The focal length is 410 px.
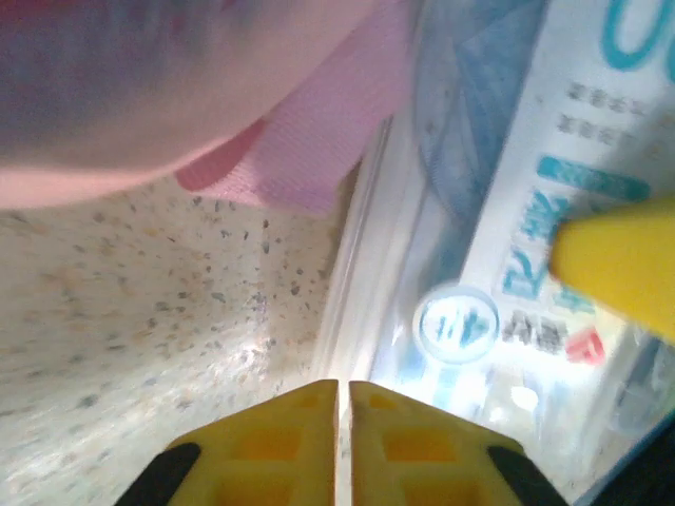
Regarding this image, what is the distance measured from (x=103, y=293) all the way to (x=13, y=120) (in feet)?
0.141

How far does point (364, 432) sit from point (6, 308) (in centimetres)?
8.7

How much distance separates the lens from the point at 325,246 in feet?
0.426

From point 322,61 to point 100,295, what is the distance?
8.3 centimetres

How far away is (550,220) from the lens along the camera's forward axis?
0.106 metres

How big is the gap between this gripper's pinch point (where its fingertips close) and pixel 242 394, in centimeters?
4.6

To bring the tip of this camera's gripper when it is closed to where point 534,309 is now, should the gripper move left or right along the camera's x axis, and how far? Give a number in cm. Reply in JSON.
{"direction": "right", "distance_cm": 5.4}

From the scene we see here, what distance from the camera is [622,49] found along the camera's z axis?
0.094m

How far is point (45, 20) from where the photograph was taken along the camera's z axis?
0.280 feet

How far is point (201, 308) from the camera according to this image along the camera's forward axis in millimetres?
115

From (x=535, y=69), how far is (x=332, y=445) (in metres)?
0.096

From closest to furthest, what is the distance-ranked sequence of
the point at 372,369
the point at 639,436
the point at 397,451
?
the point at 397,451
the point at 372,369
the point at 639,436

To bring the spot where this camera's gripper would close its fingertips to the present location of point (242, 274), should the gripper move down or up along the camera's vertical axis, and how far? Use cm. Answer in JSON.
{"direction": "up", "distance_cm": 2.8}

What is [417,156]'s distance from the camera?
12.0cm

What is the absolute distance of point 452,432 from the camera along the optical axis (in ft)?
0.217

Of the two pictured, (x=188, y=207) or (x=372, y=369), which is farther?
(x=372, y=369)

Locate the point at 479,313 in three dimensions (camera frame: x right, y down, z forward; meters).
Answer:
(0.041, 0.018, 0.117)

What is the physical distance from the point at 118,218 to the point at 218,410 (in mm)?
63

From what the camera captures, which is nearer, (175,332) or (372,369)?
(175,332)

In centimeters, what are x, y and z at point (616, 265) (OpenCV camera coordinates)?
(6.4, 0.3, 9.3)

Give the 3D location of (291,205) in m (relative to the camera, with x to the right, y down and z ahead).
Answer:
(-0.013, -0.014, 0.117)

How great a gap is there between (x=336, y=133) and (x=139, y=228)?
5.8 centimetres

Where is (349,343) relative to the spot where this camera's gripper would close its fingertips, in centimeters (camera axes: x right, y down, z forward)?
(0.3, -0.4, 4.5)

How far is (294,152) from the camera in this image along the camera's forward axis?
111mm

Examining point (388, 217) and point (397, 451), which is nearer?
point (397, 451)

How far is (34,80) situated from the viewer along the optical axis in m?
0.086

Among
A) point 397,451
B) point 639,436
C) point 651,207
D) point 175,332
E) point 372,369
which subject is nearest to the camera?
point 397,451
